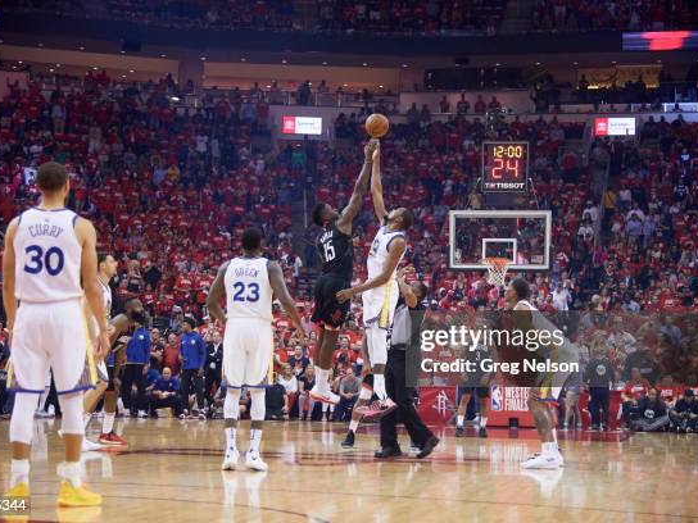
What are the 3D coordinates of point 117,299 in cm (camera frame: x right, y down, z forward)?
(-492, 80, 2217)

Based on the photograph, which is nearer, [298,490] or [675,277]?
[298,490]

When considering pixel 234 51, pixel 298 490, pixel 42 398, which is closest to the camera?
pixel 298 490

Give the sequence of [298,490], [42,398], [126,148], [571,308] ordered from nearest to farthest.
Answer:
1. [298,490]
2. [42,398]
3. [571,308]
4. [126,148]

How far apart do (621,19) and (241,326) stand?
30.5 m

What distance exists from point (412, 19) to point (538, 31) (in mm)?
4656

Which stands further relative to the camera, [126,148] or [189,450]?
[126,148]

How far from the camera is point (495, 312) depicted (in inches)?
831

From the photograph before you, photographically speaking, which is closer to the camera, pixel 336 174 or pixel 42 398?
pixel 42 398

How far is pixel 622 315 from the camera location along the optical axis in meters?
20.7

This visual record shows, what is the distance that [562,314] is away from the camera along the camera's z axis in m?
21.5

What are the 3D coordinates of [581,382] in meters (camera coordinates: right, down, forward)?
(4.27, 2.22, 19.25)

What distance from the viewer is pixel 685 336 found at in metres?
20.3

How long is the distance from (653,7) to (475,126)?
7.82 meters

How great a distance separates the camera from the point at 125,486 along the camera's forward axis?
28.7 ft

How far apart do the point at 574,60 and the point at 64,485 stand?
35.5 metres

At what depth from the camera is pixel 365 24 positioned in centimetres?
3886

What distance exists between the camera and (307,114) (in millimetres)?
37046

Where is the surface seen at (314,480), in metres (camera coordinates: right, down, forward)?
(-0.31, 1.99, 9.54)

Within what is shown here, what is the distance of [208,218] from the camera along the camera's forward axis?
30.7 metres

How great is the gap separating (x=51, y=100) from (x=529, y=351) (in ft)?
80.3

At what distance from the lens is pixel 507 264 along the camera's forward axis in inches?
891

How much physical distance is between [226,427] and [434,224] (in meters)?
21.1
